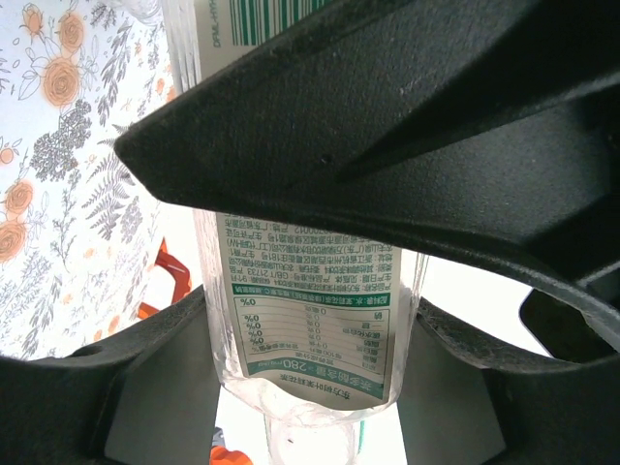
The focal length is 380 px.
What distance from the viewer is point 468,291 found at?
58.3 centimetres

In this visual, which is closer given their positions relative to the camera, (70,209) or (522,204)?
(522,204)

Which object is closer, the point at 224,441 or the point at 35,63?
the point at 35,63

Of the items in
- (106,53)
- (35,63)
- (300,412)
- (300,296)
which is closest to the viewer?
(300,296)

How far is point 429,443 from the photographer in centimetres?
8.4

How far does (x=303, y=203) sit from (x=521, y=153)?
3.7 cm

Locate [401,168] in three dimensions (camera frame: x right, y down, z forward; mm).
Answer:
(15, -10, 63)

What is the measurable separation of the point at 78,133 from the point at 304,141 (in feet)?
1.28

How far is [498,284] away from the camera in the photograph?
0.55 meters

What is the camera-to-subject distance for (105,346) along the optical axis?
7.6 centimetres

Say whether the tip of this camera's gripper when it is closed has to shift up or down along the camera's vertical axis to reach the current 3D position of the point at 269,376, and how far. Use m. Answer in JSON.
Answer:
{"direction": "down", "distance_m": 0.021}

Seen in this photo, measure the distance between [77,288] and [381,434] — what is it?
1.687ft

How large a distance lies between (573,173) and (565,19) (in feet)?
0.09

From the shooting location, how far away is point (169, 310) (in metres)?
0.10

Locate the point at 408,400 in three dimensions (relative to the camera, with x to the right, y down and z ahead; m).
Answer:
(0.026, 0.045, 0.101)

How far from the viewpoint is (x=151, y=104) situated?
474 millimetres

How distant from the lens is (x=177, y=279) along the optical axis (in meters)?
0.71

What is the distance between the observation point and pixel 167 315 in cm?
9.7

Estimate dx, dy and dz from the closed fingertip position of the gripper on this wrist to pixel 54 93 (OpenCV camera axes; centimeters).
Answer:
(-21.8, -13.7, 17.3)

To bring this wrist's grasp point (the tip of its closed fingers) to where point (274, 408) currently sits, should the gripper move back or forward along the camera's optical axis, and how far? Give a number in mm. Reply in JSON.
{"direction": "back", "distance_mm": 39}

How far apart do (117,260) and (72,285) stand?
9.0cm

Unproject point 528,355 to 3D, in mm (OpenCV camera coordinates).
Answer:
(40, 23, 70)

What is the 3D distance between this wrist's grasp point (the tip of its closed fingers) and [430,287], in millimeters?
524

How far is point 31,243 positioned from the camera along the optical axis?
36.1cm

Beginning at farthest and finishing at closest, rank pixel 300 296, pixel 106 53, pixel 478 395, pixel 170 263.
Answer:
pixel 170 263
pixel 106 53
pixel 300 296
pixel 478 395

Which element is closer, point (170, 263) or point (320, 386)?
point (320, 386)

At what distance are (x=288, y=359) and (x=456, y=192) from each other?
6.1 centimetres
